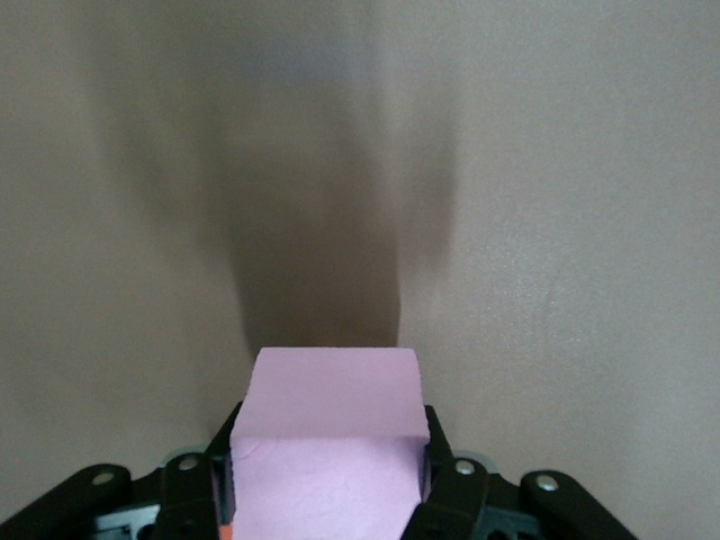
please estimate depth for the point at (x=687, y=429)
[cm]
19.8 cm.
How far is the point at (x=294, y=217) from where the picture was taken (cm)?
18.7 cm.
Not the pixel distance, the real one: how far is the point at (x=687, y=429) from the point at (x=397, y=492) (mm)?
157 mm.
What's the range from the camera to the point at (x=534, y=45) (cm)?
15.3 cm.
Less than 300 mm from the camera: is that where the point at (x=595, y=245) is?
Yep.
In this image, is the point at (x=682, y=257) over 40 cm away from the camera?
Nope.
